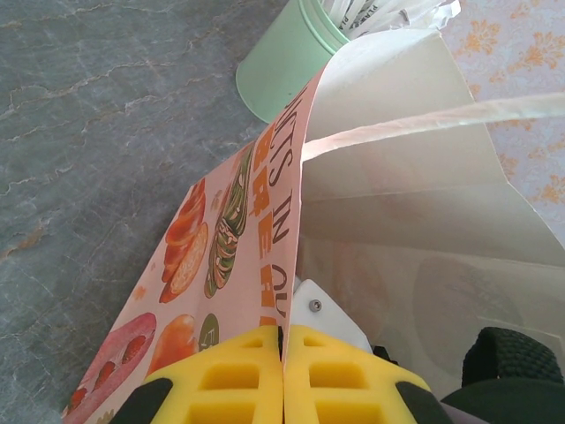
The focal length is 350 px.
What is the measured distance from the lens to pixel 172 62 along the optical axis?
15.68 inches

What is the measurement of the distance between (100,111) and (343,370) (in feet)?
1.140

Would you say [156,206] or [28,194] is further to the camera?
[156,206]

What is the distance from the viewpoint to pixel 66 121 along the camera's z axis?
0.314 metres

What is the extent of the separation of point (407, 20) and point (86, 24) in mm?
314

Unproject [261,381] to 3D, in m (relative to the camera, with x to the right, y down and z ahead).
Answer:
(-0.003, 0.031, 0.064)

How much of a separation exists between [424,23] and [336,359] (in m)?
0.322

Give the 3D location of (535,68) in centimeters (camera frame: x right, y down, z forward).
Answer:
(39.8, -22.3, 53.3)

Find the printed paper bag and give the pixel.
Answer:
[256, 222]

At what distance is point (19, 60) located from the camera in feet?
1.006

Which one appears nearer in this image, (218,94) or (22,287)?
(22,287)

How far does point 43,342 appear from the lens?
26.0cm

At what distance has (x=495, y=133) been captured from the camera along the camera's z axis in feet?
1.970

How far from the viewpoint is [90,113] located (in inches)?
12.92

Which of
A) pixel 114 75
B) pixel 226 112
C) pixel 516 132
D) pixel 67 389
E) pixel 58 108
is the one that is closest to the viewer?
pixel 67 389

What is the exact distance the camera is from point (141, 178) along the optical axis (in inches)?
13.33

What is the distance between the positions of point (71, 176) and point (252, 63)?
239 mm

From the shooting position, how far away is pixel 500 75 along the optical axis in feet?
1.861
